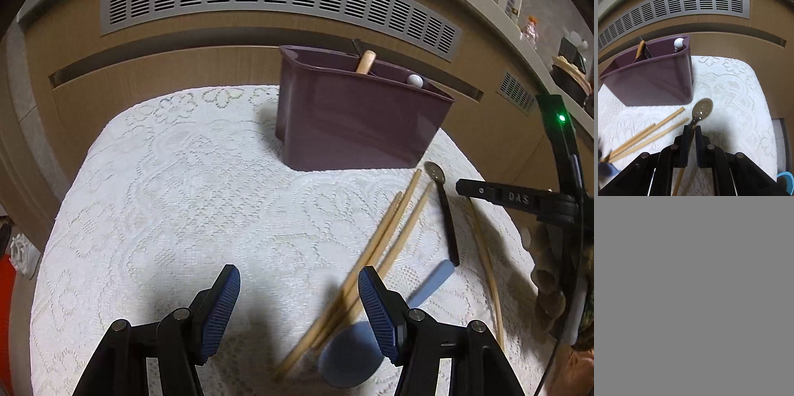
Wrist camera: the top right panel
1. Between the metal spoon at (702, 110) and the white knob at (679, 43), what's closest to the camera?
white knob
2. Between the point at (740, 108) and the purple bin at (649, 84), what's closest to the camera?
purple bin at (649, 84)
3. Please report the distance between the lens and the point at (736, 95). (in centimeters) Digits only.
18.4
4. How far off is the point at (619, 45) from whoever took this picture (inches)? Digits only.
8.6
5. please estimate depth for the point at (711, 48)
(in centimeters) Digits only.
24.6
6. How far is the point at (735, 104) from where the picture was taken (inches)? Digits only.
6.7
